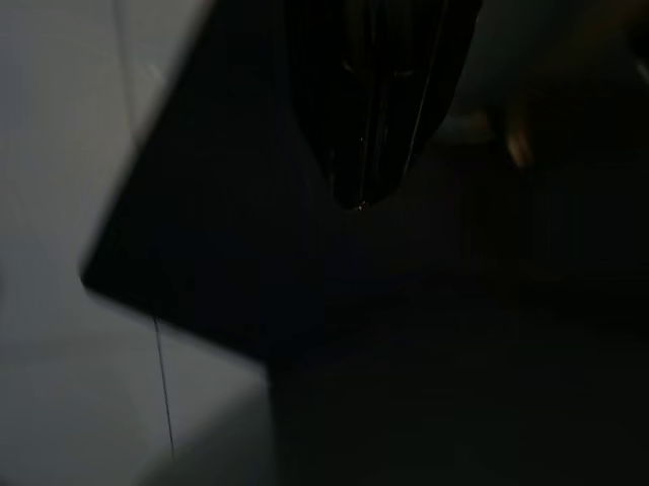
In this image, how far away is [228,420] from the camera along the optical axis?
802 mm

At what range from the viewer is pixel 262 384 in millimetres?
793

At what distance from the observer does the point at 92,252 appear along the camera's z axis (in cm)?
67.4

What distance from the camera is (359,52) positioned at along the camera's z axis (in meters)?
0.07

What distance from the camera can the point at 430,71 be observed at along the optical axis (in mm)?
68

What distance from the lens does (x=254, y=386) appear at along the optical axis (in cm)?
79.2

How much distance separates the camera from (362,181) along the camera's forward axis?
0.09 m
